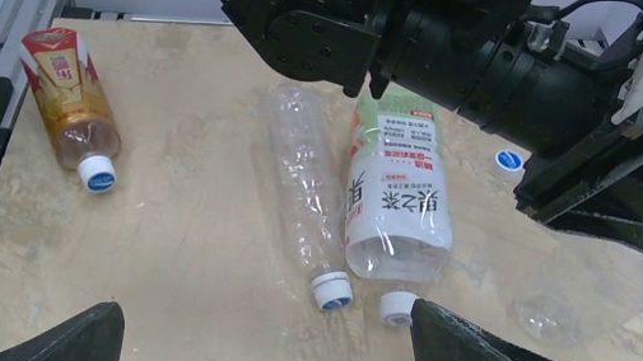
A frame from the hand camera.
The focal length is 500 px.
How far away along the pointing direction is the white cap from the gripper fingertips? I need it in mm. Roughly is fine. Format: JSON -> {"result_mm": 126}
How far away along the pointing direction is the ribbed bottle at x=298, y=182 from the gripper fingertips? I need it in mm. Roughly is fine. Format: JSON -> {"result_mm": 248}
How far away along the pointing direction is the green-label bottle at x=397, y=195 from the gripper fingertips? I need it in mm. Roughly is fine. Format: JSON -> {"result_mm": 213}
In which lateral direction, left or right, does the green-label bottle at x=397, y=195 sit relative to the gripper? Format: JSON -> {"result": "right"}
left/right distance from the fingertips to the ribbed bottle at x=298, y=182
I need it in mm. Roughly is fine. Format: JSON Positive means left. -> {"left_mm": -26}
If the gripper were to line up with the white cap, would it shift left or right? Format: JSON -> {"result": "right"}
